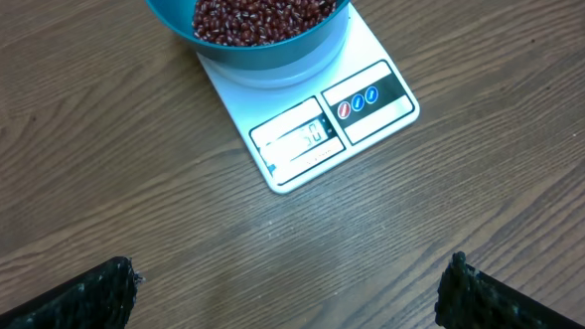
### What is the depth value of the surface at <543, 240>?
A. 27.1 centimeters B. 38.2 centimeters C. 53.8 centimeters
A

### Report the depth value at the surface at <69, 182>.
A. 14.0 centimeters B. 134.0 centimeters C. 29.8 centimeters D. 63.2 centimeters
C

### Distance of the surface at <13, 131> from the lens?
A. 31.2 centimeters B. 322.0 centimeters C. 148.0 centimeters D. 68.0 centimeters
A

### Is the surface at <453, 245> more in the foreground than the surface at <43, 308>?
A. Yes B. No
B

